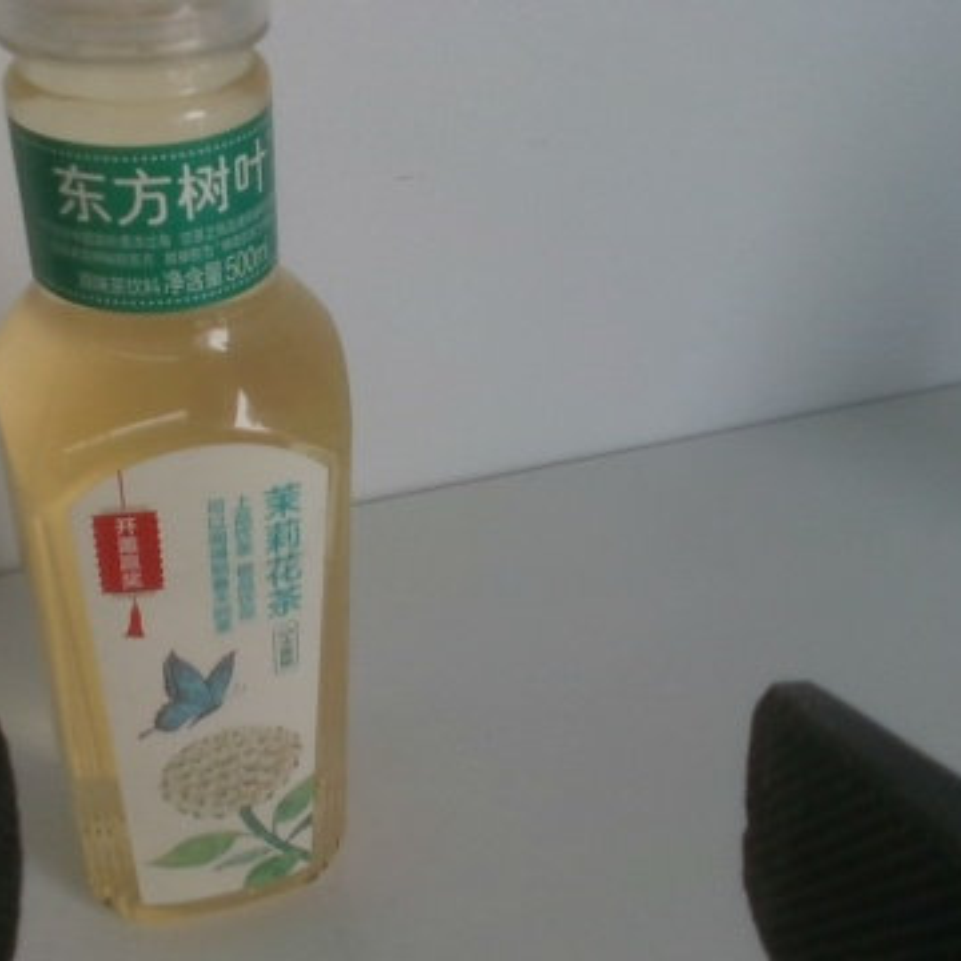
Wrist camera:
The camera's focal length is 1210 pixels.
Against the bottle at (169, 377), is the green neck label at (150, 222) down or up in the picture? up
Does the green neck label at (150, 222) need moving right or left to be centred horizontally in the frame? right
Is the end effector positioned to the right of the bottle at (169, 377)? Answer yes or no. yes
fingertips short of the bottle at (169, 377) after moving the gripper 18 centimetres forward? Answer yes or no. no
